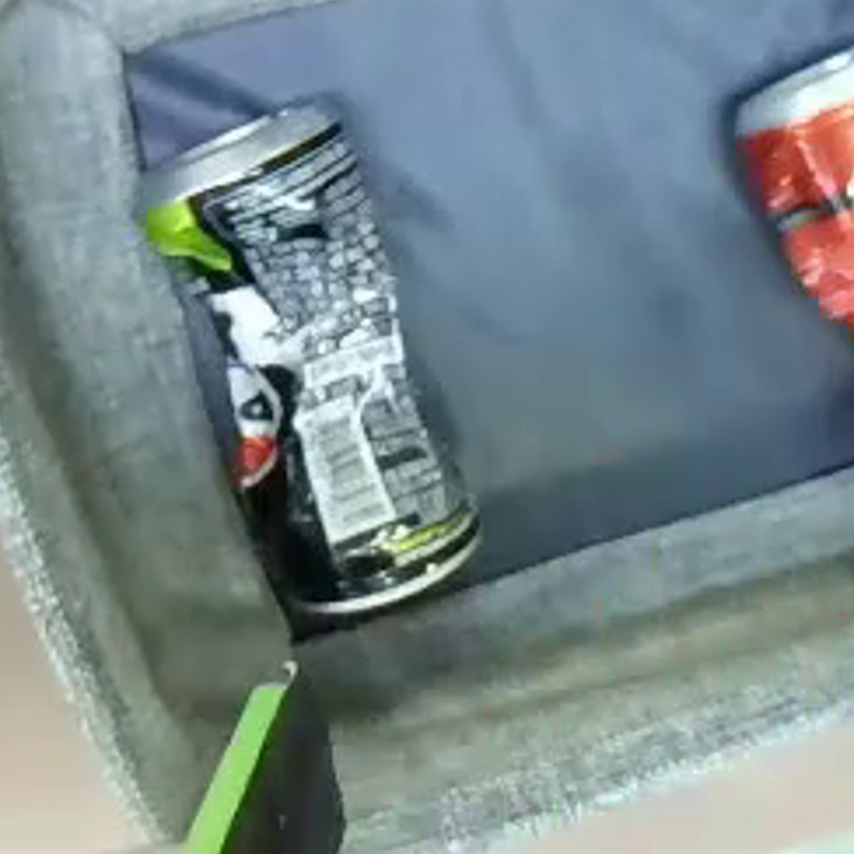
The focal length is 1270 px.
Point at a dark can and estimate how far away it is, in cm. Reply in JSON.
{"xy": [309, 362], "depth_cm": 27.9}
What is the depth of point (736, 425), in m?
0.358
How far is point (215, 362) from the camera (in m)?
0.309
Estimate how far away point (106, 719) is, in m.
0.245
